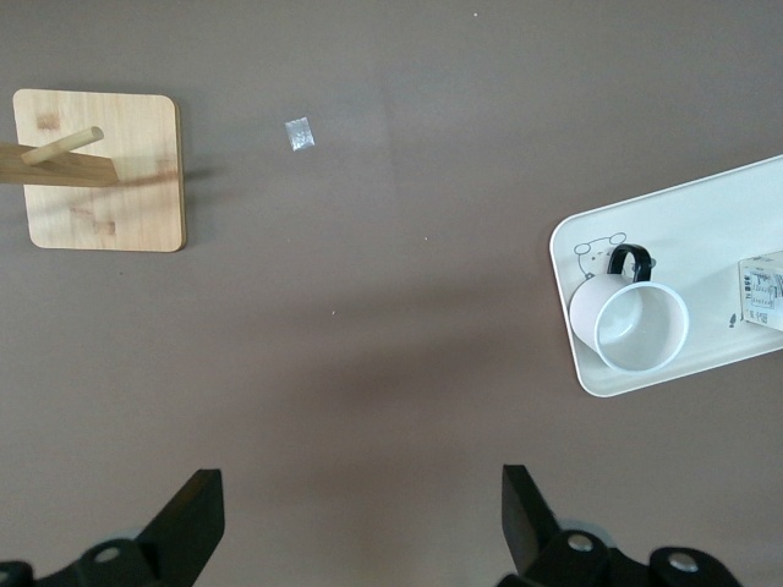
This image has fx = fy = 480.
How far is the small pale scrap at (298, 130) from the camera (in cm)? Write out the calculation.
Physical size ≈ 3.1 cm
Edges: (295, 119), (304, 148)
Size in pixels = √((304 − 295)² + (148 − 119)²) = 30 px
Distance = focal length × physical size ÷ size in pixels = 480 × 3.1 ÷ 30 = 49.6 cm
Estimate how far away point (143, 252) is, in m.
0.515
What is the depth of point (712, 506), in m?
0.596
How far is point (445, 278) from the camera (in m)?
0.529
